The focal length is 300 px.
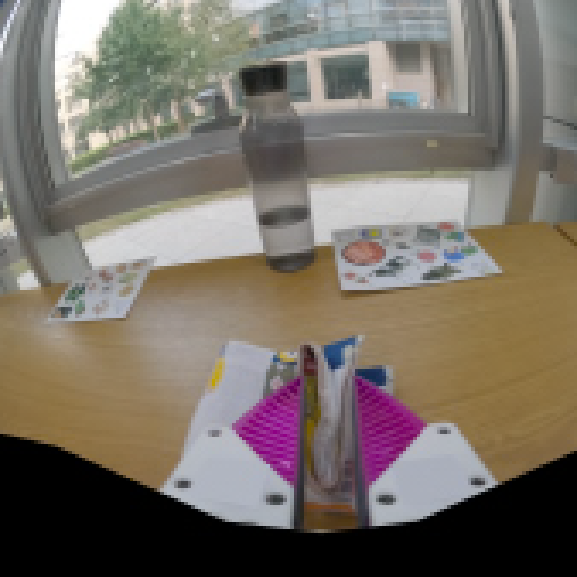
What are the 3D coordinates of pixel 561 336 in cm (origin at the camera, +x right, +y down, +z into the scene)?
(28.0, 6.0, 20.8)

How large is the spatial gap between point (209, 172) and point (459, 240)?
1.262ft

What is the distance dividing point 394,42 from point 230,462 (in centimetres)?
53.3

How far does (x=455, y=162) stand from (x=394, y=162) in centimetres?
10.7

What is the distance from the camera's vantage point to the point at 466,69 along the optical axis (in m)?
0.316

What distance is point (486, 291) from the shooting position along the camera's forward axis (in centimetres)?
28.8

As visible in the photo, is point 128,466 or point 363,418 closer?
point 363,418

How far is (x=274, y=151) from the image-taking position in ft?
0.954

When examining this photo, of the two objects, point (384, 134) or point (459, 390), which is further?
point (384, 134)

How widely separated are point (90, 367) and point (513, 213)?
66.1 centimetres

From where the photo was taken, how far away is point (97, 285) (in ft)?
1.438

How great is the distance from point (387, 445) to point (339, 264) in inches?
11.70

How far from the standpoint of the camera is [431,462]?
7.4cm

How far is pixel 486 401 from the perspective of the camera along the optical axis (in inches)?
7.58

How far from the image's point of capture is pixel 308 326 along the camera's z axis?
0.303 m

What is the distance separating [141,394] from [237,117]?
1.328 ft

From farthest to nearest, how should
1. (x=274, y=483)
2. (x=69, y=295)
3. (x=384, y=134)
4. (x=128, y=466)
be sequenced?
(x=69, y=295)
(x=384, y=134)
(x=128, y=466)
(x=274, y=483)

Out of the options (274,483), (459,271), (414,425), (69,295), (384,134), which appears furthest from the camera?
(69,295)

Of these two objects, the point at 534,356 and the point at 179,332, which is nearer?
the point at 534,356

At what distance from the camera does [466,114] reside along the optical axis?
1.171 ft

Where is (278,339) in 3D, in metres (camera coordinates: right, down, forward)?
(-0.011, 0.051, 0.296)

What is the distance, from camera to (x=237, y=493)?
0.069 meters

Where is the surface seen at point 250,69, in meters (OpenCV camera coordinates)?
(-0.046, -0.224, 0.248)
